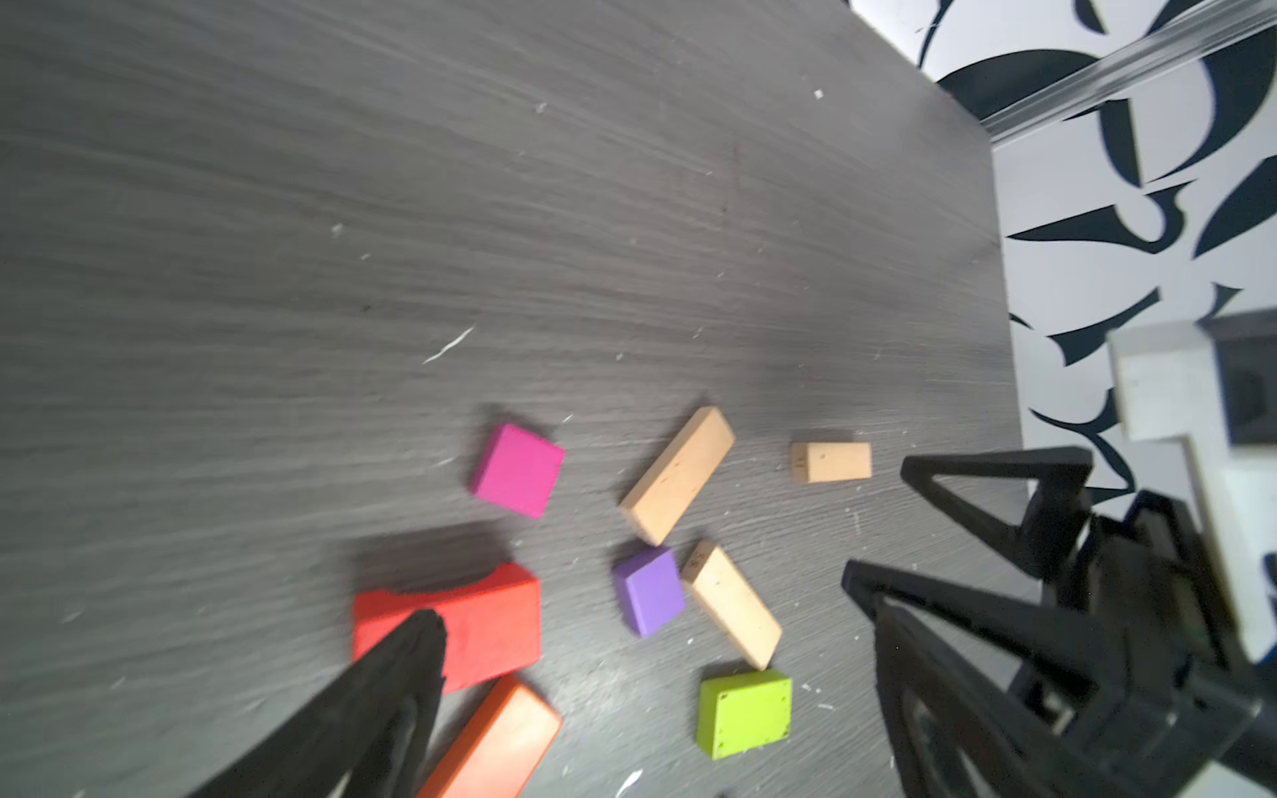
Determine the physical width of the magenta cube seen at (516, 475). -> 3.2 centimeters
Now find how far the purple cube seen at (649, 591) is from the red block seen at (489, 613). -> 8.2 centimeters
Which of the purple cube seen at (649, 591) and the orange block seen at (489, 763) is at the front, depth-wise? -> The orange block
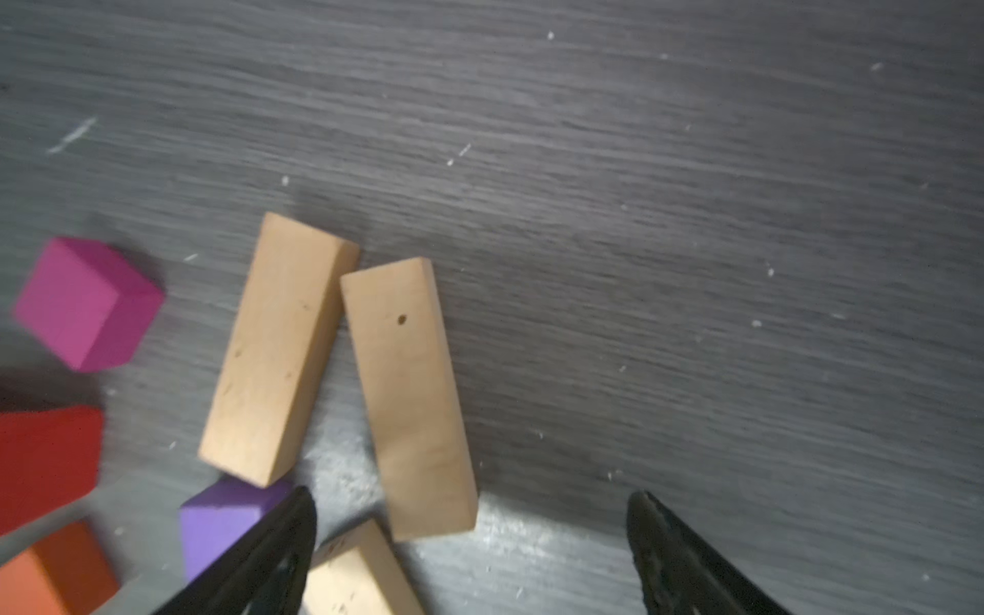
Now find how far the purple cube seen at (87, 306) is from the tan plank seen at (288, 316). -> 6.7 centimeters
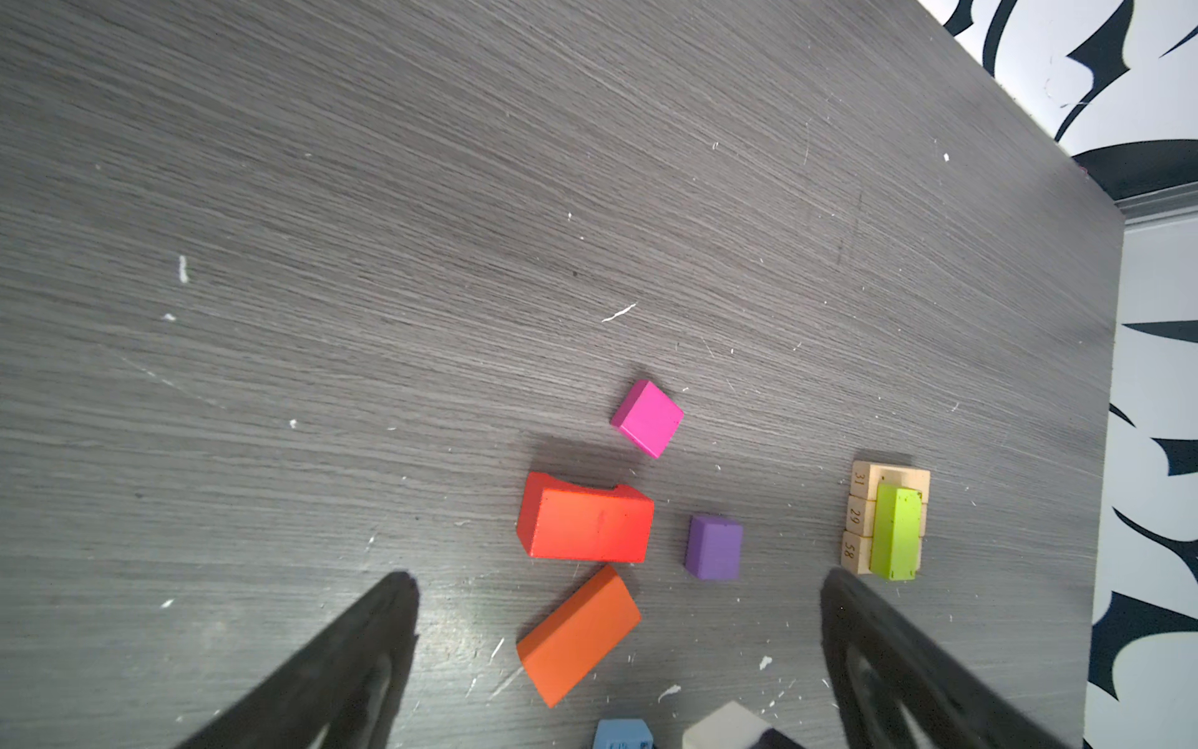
Now find how far the lime green block seen at (896, 521) is from the magenta cube seen at (646, 417). -> 21.0 centimeters
